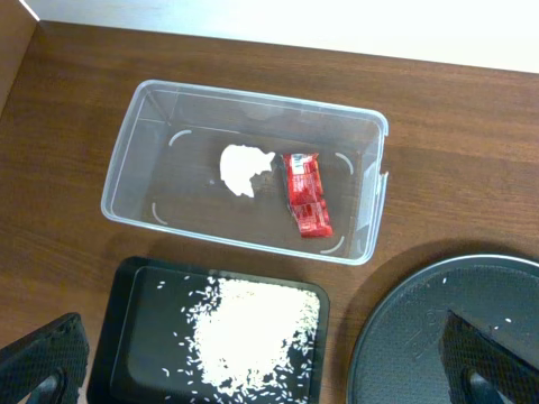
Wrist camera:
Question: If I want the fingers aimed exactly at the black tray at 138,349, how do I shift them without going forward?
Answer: Left: 16.6 centimeters and down: 30.6 centimeters

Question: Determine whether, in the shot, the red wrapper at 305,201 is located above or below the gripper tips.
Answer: Above

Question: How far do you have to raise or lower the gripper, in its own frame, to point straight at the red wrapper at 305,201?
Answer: Down: 14.6 centimeters

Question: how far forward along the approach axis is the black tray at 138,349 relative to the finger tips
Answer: Roughly 26.7 centimeters

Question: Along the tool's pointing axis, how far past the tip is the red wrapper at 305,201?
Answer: Roughly 37.7 centimeters

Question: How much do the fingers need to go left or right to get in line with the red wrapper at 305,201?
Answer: Right: 5.3 centimeters

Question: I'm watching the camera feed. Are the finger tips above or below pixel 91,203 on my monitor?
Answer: Below

